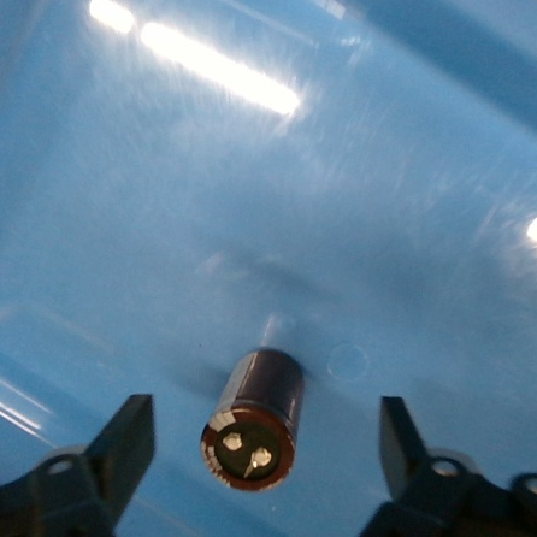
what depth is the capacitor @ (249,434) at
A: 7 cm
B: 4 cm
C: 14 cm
C
